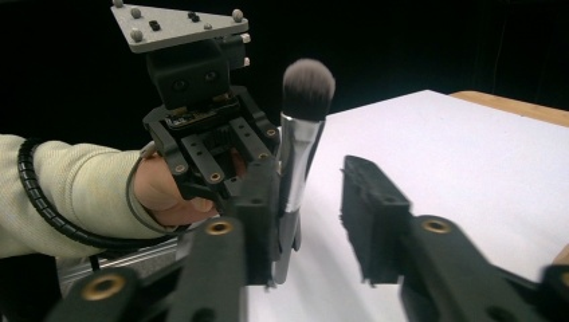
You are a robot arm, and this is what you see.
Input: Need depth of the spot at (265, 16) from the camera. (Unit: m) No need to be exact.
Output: Its depth is about 0.79 m.
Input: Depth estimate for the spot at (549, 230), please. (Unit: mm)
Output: I'd say 234 mm.
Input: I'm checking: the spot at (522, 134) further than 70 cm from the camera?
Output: No
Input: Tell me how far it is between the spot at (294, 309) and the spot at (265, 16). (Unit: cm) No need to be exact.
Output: About 77 cm, straight-line.
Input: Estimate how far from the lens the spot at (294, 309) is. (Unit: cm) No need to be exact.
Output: Maybe 21 cm.
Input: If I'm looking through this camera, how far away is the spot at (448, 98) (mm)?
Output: Maybe 535 mm.
